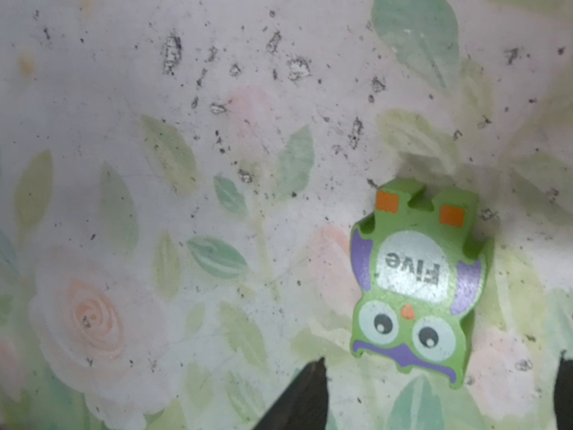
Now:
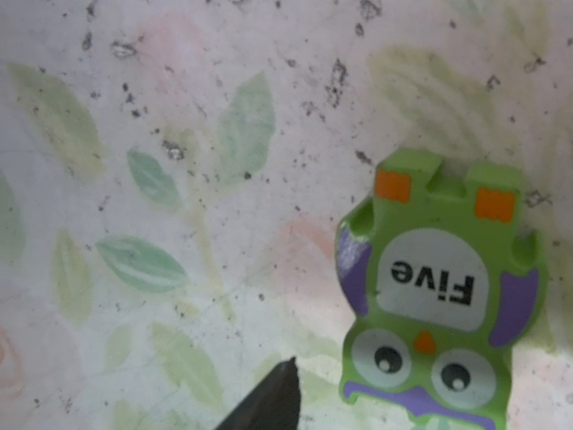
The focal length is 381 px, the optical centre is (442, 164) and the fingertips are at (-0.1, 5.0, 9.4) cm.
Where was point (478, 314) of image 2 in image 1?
[442, 291]
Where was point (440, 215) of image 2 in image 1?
[417, 222]
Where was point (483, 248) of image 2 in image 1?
[445, 245]
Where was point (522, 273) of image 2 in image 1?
[470, 262]
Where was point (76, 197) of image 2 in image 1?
[176, 207]
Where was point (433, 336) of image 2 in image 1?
[413, 307]
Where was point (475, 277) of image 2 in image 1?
[440, 265]
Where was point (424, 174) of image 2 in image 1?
[407, 194]
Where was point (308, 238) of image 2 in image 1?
[333, 240]
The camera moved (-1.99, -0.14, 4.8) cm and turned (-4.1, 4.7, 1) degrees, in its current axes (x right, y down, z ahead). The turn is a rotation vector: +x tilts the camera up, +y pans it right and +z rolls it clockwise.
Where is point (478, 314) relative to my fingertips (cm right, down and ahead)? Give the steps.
In image 1: (442, 291)
Lens distortion: small
With the camera's turn undone = (442, 291) rotated by (4.1, -4.7, -1) degrees = (413, 262)
Shift in x = 413 - 478 = -65 px
Pixels from centre = 413 - 442 = -29 px
Depth = (focal length · move right - pixels from centre · move ahead) / shift = (381 · (-1.99) - (-29) · 4.8) / (-65) = (-758.19 - (-139.2)) / (-65) = -618.99 / (-65) = 9.5 cm
Right of the camera ≈ 0.9 cm
Down from the camera ≈ 3.5 cm
From the fingertips = (right, down, depth) - fingertips = (0.9, 3.5, 9.5) - (-0.1, 5.0, 9.4) = (1.0, -1.5, 0.1) cm
Between the fingers? maybe
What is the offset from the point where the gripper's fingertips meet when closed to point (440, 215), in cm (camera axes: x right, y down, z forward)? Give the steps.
In image 1: (417, 222)
Lens distortion: small
With the camera's turn undone = (417, 222) rotated by (4.1, -4.7, -1) degrees = (386, 195)
Shift in x = 386 - 440 = -54 px
Pixels from centre = 386 - 442 = -56 px
Depth = (focal length · move right - pixels from centre · move ahead) / shift = (381 · (-1.99) - (-56) · 4.8) / (-54) = (-758.19 - (-268.8)) / (-54) = -489.39 / (-54) = 9.1 cm
Right of the camera = (x - centre x) · depth / focal length = (440 - 442) · 9.1 / 381 = 0.0 cm
Down from the camera = (y - centre y) · depth / focal length = (215 - 164) · 9.1 / 381 = 1.2 cm
From the fingertips = (right, down, depth) - fingertips = (0.0, 1.2, 9.1) - (-0.1, 5.0, 9.4) = (0.1, -3.8, -0.3) cm
Between the fingers? no
